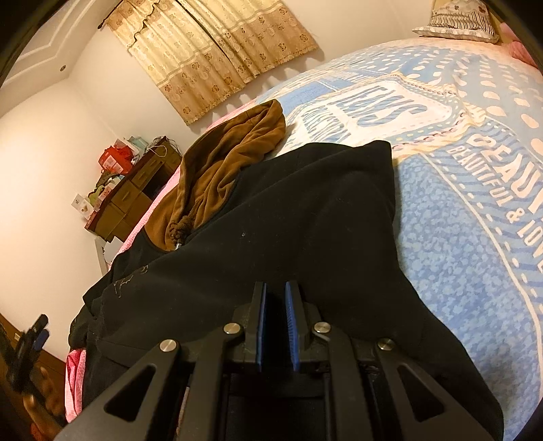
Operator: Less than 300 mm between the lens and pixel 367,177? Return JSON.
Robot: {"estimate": true}
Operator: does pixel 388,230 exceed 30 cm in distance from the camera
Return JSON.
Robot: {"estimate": false}
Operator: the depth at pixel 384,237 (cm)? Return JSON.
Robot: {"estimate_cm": 10.6}
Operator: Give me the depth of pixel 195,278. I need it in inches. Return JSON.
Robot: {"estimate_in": 5.8}
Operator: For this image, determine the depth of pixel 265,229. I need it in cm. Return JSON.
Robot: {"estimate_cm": 14.5}
